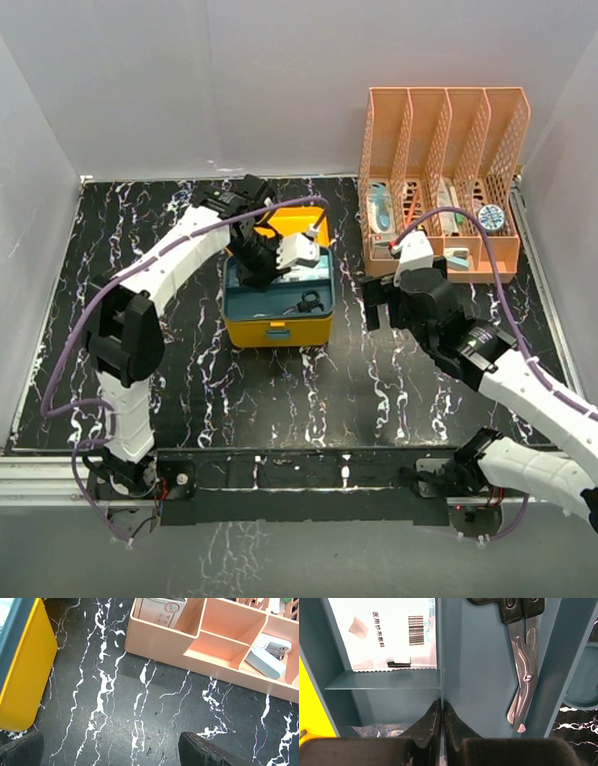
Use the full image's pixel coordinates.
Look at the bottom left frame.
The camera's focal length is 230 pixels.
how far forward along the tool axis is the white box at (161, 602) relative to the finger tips 167 millimeters
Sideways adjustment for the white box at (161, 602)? right: 52 millimeters
